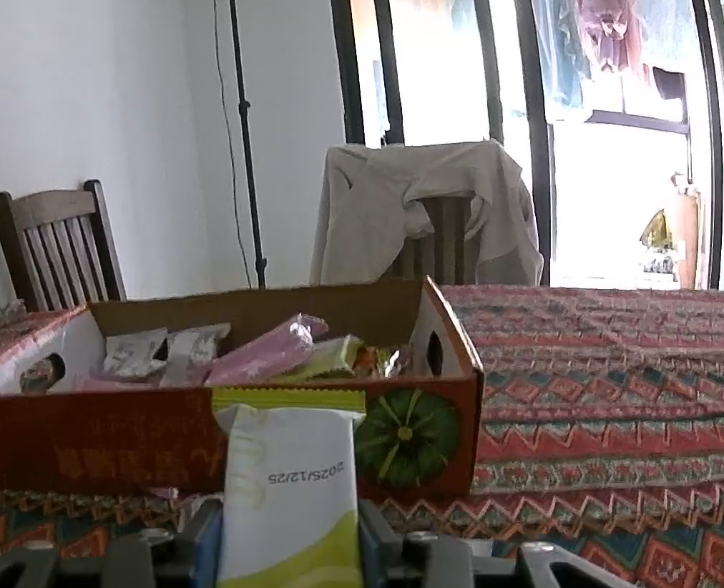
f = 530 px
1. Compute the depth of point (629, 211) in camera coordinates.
343.4 centimetres.
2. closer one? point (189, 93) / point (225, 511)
Point (225, 511).
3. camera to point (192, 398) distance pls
24.6 centimetres.
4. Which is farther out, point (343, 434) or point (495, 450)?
Point (495, 450).
